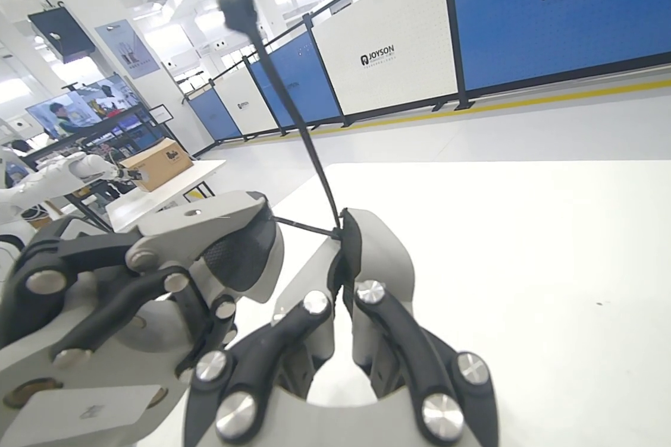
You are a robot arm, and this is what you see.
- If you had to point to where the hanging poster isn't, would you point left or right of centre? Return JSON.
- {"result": "right"}
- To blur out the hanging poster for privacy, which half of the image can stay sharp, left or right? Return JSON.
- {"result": "right"}
